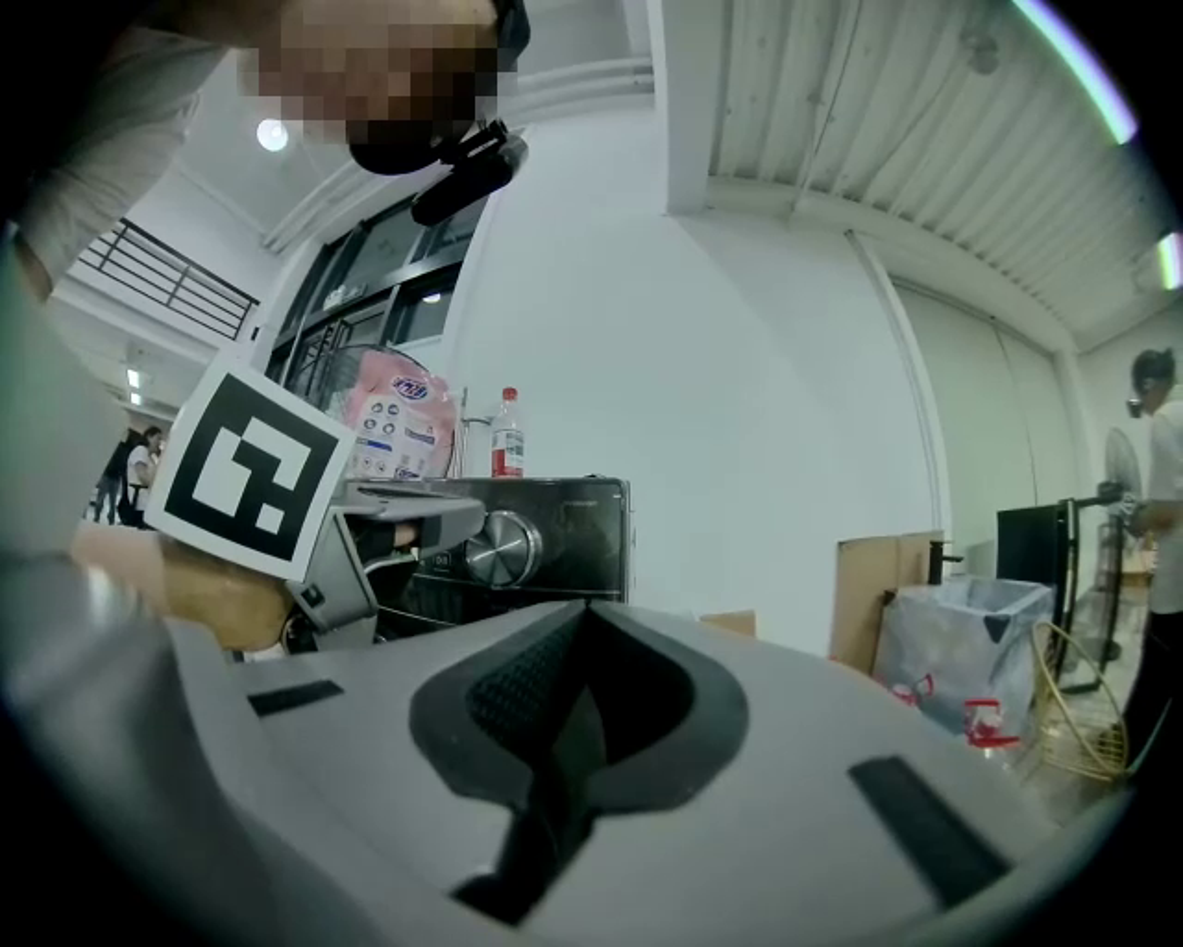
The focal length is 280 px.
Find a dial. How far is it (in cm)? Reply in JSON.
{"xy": [503, 546], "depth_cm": 21.8}
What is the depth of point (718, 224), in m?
1.113
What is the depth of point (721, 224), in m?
1.110
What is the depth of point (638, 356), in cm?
106.6
